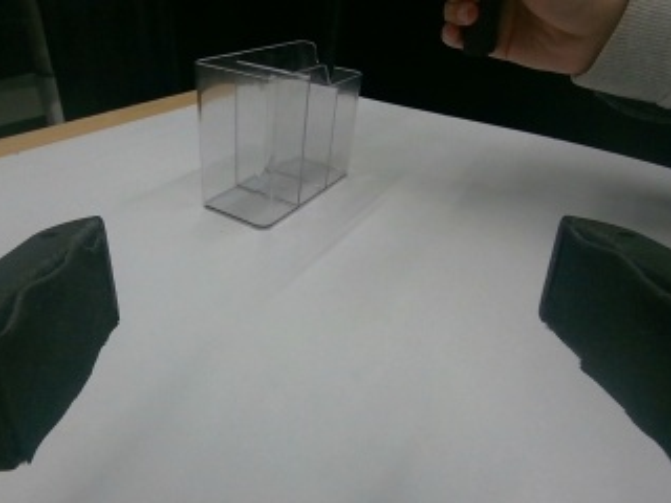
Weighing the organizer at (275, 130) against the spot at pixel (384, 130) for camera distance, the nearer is the organizer at (275, 130).
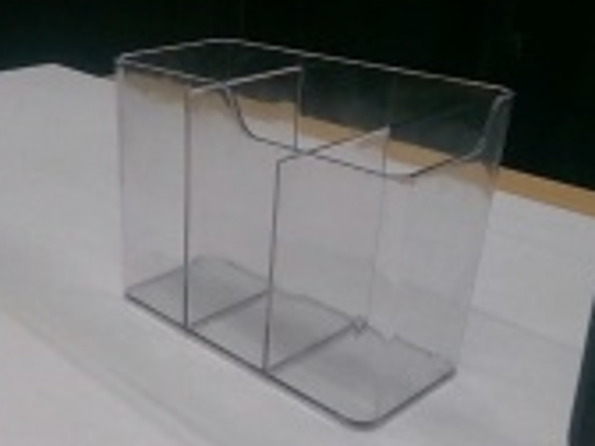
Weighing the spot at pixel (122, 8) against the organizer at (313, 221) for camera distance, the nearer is the organizer at (313, 221).
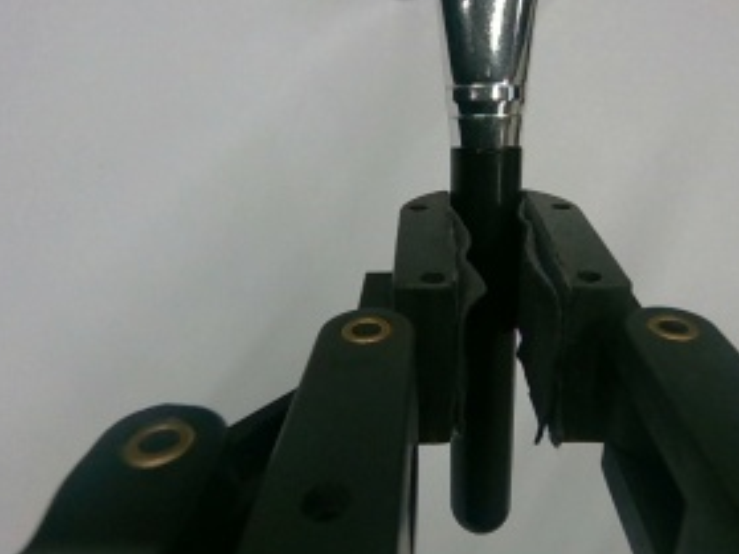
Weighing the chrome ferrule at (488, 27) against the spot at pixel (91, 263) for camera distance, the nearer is the chrome ferrule at (488, 27).
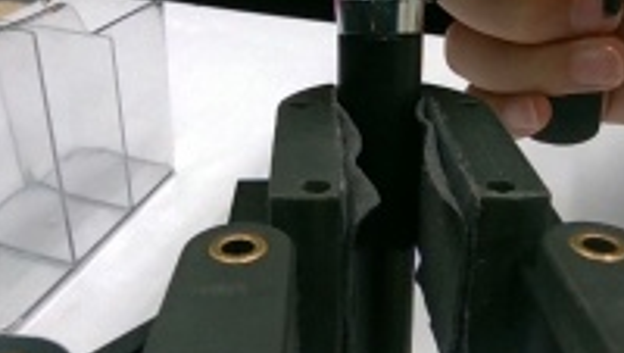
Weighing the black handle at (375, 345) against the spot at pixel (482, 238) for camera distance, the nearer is the spot at pixel (482, 238).
